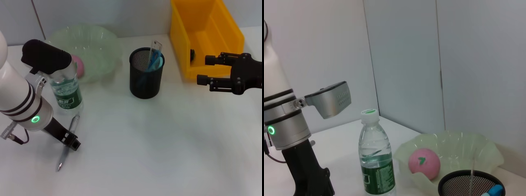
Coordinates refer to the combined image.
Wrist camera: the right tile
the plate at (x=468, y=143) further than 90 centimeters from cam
no
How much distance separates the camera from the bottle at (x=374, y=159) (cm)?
Close to 43.2 centimeters.
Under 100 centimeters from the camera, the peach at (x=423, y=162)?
yes
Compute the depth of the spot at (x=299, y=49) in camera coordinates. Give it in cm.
About 80.2 centimeters.
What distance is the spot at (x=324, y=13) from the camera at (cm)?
82.4 centimeters or so.
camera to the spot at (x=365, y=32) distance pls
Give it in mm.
910 millimeters, roughly.
